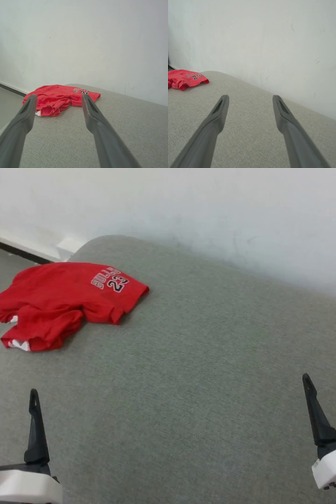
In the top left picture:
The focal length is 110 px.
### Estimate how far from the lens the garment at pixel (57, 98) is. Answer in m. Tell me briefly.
Approximately 0.376 m.

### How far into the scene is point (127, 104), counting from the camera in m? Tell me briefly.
0.435 m.

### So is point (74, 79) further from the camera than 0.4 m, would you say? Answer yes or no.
Yes.

